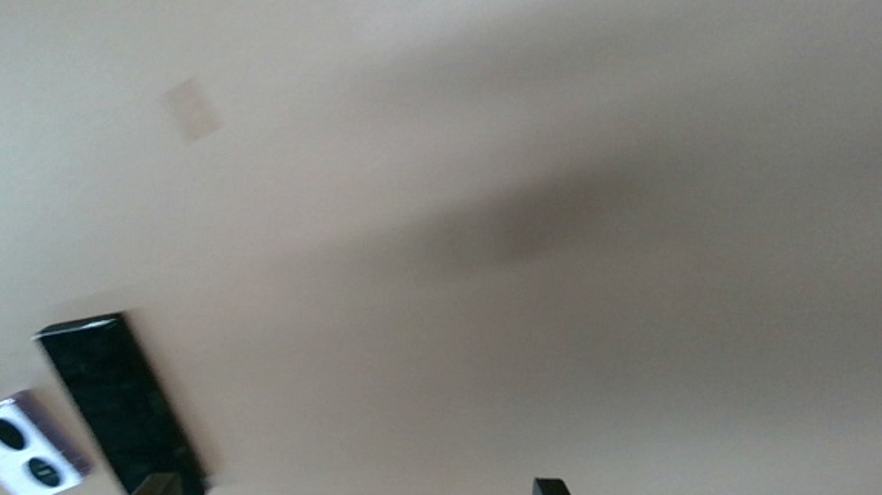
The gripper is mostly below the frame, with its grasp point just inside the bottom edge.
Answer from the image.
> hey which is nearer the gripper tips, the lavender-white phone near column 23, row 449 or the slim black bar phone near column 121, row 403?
The slim black bar phone is the closer one.
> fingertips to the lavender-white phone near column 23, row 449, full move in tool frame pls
It's 27.9 cm left, 10.6 cm down and 28.4 cm forward.
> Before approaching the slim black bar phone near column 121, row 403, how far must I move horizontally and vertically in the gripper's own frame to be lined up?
The in-plane displacement from the gripper axis to the slim black bar phone near column 121, row 403 amounts to 18.6 cm left and 5.9 cm down.
